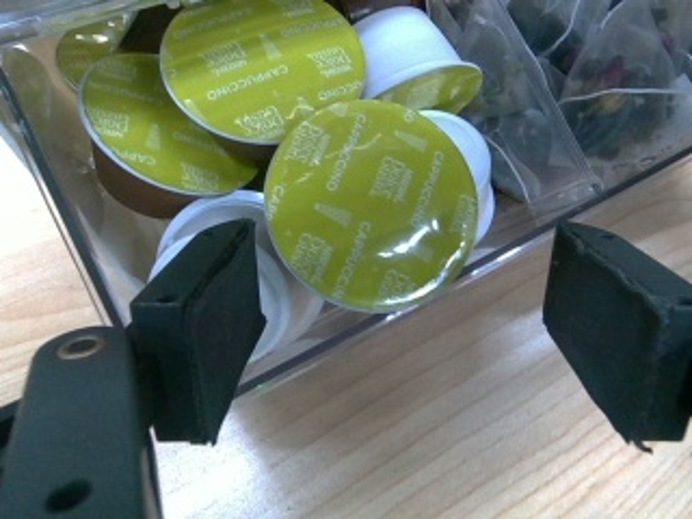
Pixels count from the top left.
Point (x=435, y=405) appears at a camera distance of 18 cm.
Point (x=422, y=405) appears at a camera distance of 18 cm.
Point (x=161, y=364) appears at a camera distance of 7 cm.
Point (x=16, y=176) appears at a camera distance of 25 cm.
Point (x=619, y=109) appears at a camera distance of 15 cm.
